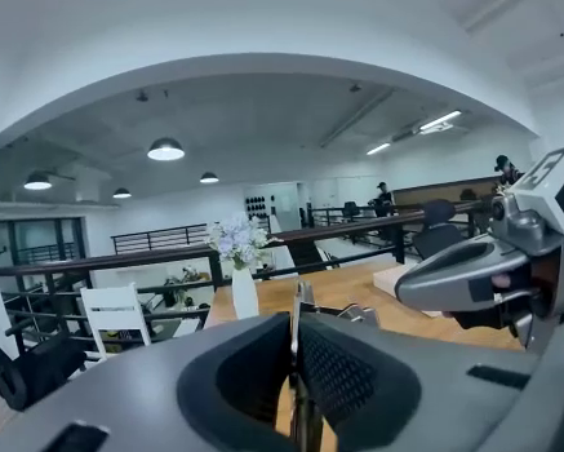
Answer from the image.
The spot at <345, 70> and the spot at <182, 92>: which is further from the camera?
The spot at <182, 92>

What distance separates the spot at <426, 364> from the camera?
Roughly 1.7 in

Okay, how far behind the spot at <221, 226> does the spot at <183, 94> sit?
Roughly 85.3 in

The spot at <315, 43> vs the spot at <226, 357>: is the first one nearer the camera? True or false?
False

